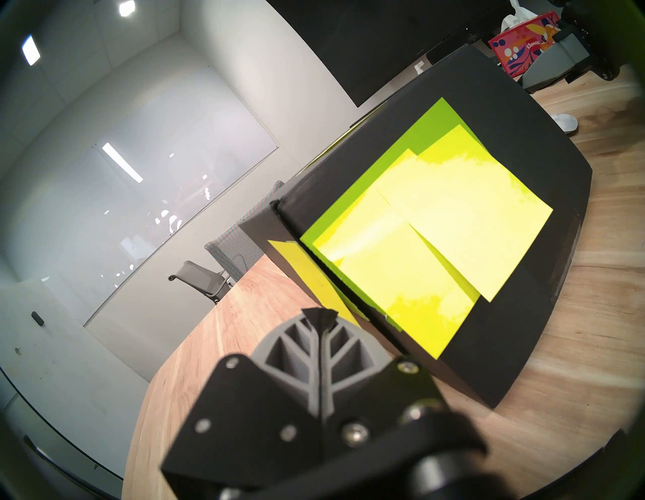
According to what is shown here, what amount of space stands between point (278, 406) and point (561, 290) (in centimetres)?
18.3

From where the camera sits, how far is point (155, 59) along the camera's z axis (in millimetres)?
2158

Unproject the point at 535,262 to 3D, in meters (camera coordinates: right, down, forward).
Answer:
(0.122, 0.008, 0.124)

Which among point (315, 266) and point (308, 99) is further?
point (308, 99)

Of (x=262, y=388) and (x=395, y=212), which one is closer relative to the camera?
(x=262, y=388)

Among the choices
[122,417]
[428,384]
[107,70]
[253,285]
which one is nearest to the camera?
[428,384]

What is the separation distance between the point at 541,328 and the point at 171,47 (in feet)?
11.707

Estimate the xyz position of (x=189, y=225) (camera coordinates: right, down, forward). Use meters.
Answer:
(-1.336, -0.227, 2.396)

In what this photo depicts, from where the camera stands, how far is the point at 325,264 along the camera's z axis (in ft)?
0.379

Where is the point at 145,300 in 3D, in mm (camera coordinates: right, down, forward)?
(-1729, 518, 2226)

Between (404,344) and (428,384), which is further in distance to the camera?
(404,344)

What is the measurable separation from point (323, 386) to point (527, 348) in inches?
4.68

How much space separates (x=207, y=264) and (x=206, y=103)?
1.719 meters

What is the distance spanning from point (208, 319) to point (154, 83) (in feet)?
9.182

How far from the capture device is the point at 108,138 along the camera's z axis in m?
2.029

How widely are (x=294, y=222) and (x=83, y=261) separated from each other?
2913 mm

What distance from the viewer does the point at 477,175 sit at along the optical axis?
5.03 inches

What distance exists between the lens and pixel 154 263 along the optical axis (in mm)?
2265

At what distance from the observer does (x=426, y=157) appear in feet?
0.422

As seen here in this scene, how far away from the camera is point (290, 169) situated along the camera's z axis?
2.823 metres

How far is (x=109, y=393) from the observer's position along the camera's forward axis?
1525 millimetres

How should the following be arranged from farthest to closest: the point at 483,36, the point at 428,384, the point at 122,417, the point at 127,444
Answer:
the point at 122,417 > the point at 127,444 > the point at 483,36 > the point at 428,384

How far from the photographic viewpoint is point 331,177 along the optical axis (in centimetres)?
11.9
